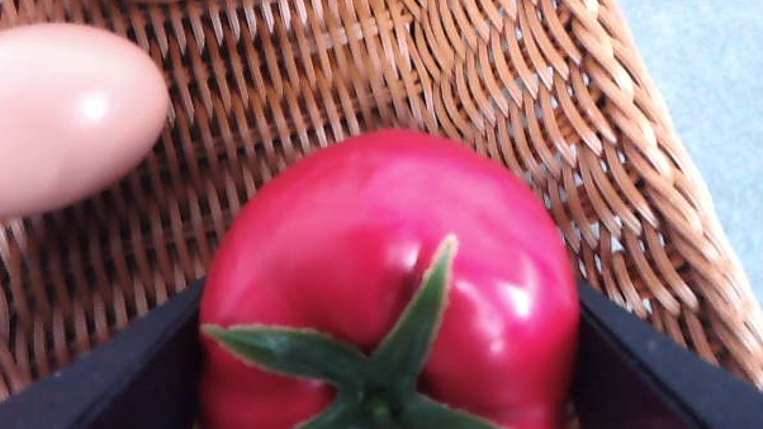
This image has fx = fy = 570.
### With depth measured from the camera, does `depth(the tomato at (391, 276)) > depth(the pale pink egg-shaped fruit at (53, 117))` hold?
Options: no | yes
no

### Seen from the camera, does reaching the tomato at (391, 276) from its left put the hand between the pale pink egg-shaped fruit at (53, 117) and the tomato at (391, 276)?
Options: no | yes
yes

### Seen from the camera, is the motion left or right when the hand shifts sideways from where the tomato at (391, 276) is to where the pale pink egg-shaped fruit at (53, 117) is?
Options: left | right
left

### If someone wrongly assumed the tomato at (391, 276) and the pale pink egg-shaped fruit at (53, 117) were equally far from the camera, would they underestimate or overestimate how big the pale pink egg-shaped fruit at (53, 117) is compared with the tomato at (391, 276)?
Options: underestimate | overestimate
underestimate

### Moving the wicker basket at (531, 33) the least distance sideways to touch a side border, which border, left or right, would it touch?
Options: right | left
right

